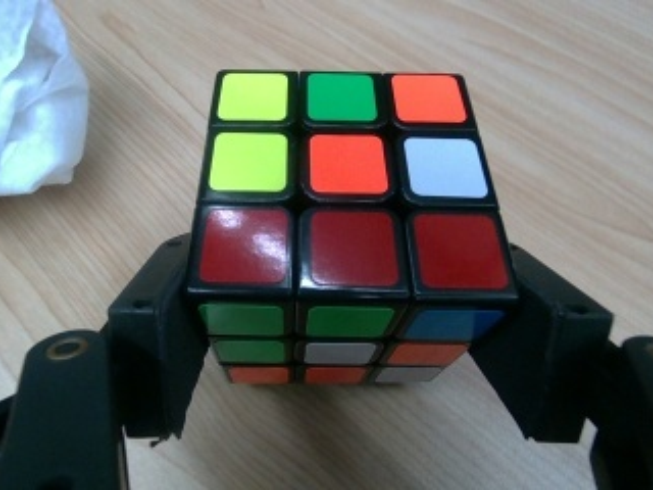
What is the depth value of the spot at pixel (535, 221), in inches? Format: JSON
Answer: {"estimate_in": 6.1}
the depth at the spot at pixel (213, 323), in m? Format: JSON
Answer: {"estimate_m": 0.071}
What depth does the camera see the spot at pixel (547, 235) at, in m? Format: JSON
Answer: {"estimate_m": 0.153}
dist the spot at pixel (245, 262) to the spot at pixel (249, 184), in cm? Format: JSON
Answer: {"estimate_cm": 1.5}
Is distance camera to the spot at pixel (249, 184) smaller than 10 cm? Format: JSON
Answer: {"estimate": true}
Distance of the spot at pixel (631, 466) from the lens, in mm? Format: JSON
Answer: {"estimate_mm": 60}
